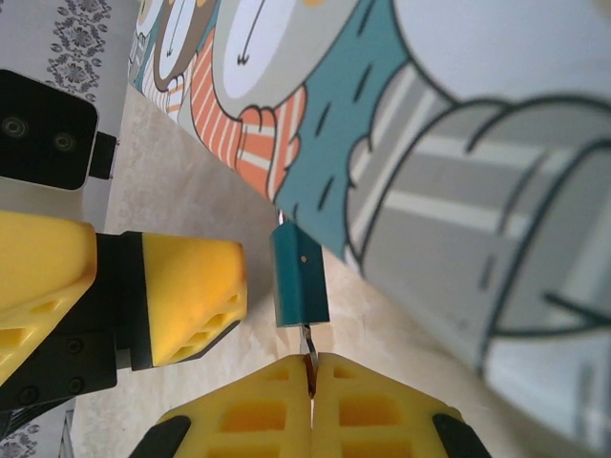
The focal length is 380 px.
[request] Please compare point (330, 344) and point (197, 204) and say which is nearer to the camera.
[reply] point (330, 344)
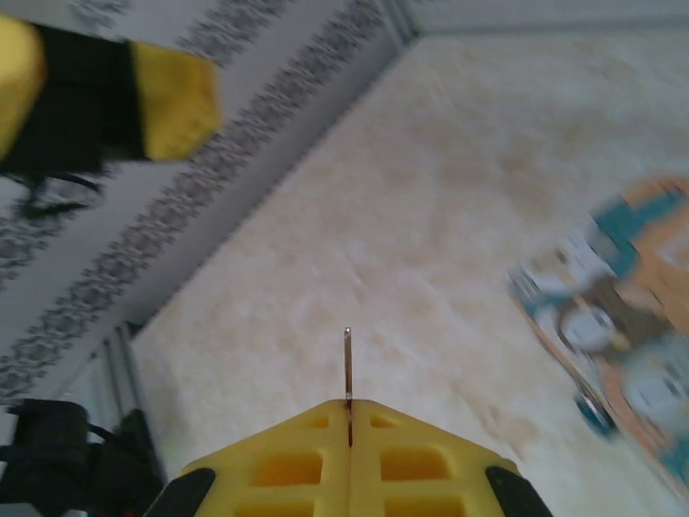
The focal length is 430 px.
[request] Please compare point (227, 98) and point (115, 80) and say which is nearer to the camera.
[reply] point (115, 80)
